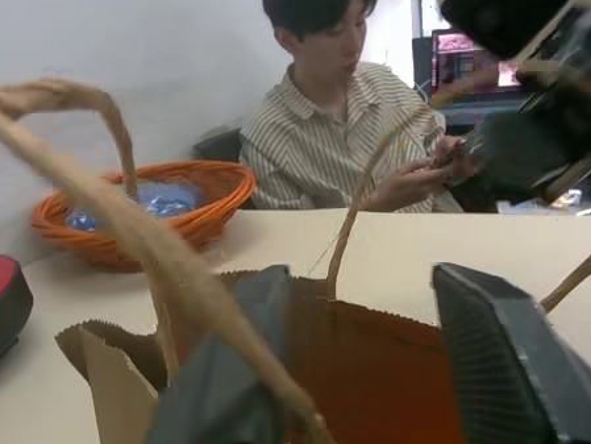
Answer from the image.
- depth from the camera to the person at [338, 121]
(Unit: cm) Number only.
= 96.9
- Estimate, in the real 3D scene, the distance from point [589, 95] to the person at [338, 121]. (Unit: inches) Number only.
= 30.6
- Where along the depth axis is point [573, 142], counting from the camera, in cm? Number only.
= 21.6
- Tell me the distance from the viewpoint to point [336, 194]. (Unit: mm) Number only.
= 986
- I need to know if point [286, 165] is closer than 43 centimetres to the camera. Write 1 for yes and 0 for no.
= 0
